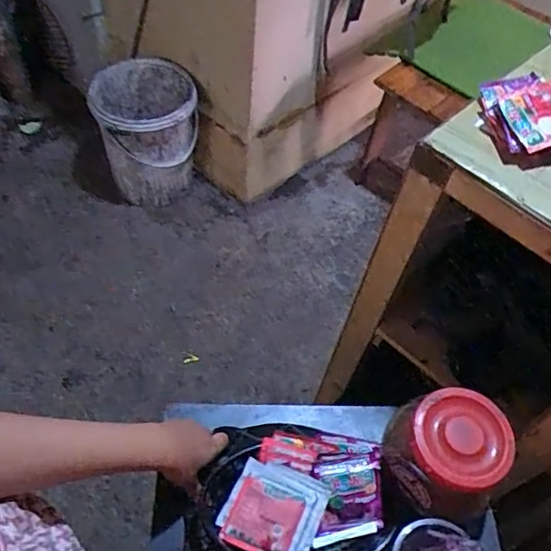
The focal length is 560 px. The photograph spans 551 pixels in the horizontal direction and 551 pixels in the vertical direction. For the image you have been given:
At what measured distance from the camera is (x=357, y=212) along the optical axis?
1.766 metres

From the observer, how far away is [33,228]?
160.5 cm

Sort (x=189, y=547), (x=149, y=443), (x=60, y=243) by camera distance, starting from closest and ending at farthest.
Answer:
(x=149, y=443) → (x=189, y=547) → (x=60, y=243)

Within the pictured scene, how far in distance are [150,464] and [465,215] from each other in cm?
47.4

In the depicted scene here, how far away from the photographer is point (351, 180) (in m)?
1.825

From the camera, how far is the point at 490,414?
1.903 ft

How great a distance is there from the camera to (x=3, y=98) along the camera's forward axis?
67.39 inches

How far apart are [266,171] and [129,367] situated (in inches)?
27.66

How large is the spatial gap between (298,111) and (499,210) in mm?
1191

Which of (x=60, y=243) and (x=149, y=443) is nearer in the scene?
(x=149, y=443)

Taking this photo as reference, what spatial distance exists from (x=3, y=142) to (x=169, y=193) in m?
0.551

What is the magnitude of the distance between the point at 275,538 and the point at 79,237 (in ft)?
4.062

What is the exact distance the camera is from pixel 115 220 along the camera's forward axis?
64.28 inches

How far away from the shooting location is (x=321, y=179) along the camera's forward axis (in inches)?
71.84

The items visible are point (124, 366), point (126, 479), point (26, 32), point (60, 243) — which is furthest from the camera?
point (26, 32)

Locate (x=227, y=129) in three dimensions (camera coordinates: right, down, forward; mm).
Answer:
(-133, -407, 1567)

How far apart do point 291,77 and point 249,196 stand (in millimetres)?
385

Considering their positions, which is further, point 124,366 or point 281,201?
point 281,201

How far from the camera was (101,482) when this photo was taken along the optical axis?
49.82 inches

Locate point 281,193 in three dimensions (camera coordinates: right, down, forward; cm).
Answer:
(2.0, -26.1, 178.2)

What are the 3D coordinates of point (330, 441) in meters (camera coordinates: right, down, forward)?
(0.062, 0.187, 0.636)

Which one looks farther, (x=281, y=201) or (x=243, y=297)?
(x=281, y=201)

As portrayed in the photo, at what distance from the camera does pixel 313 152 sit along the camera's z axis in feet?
5.978
